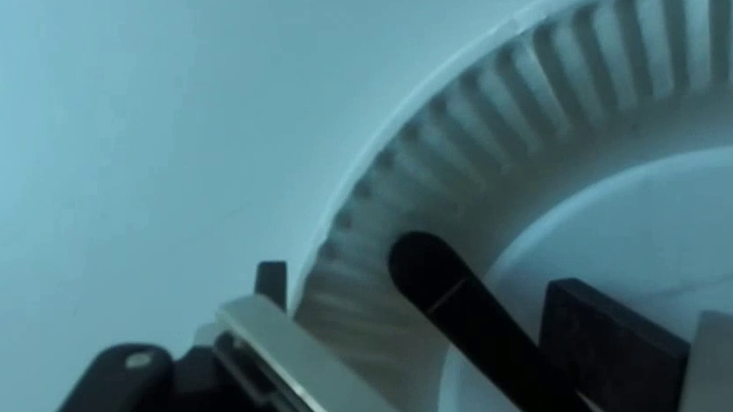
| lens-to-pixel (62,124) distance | 211 millimetres. |
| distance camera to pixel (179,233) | 198 millimetres. |
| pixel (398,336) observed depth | 176 millimetres. |
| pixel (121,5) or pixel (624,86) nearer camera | Pixel (624,86). |
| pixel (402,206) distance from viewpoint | 171 millimetres. |
